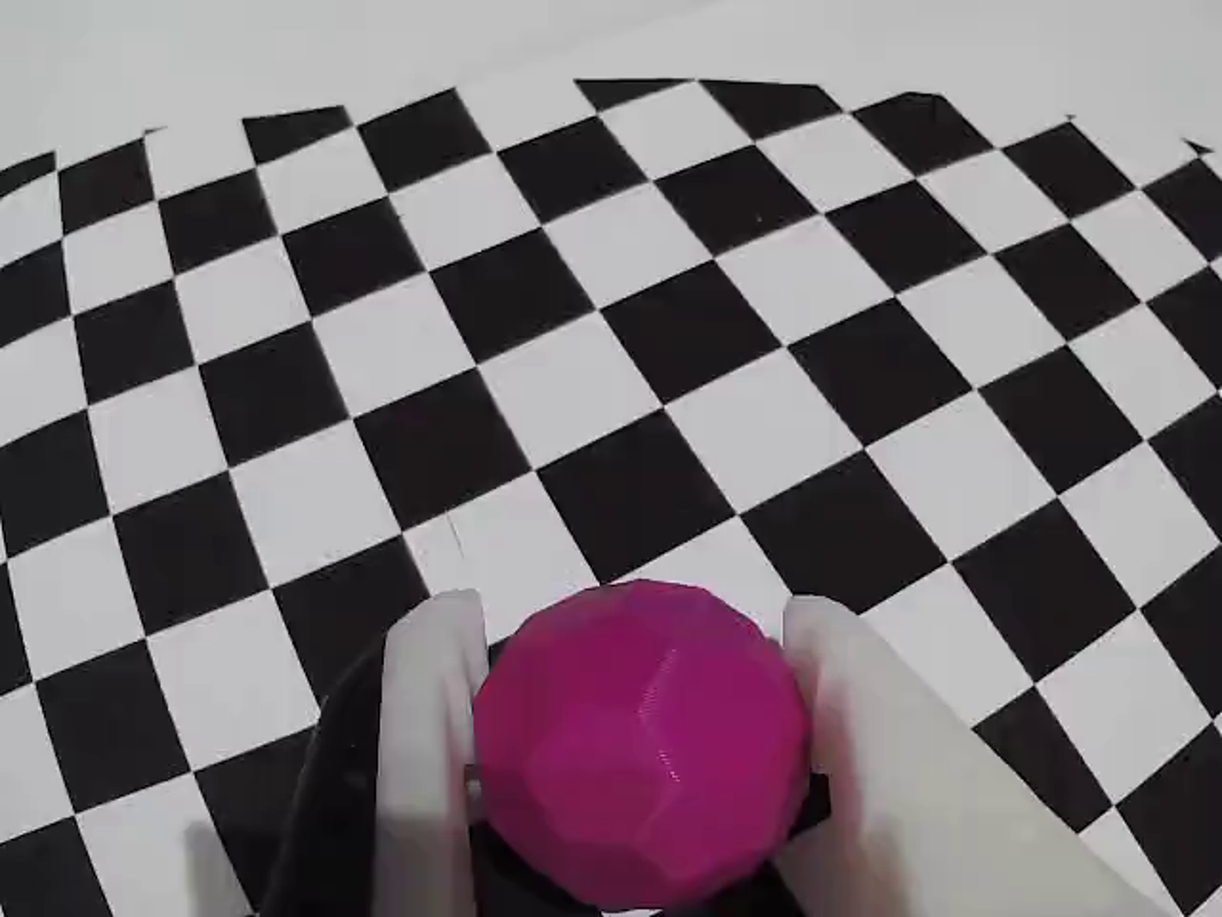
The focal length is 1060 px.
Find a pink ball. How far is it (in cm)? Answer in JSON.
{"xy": [644, 742], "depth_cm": 9.0}
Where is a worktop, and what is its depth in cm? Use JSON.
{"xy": [632, 342], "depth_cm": 15.1}
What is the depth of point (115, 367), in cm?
14.2
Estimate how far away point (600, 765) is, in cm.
9.0
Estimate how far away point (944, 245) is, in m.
0.162
